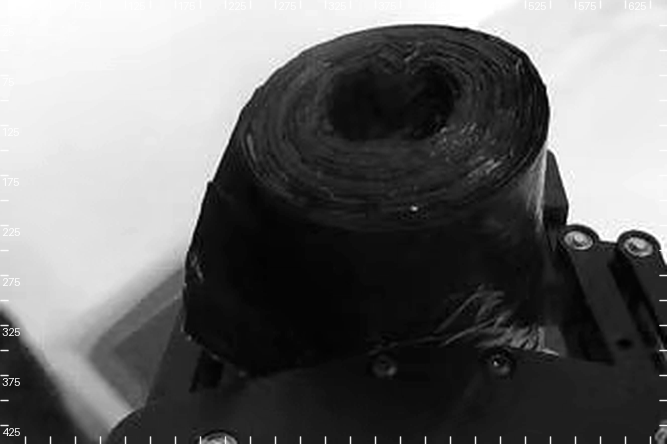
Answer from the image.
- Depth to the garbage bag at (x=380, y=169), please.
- 11.9 cm
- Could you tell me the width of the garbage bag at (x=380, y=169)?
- 5.5 cm
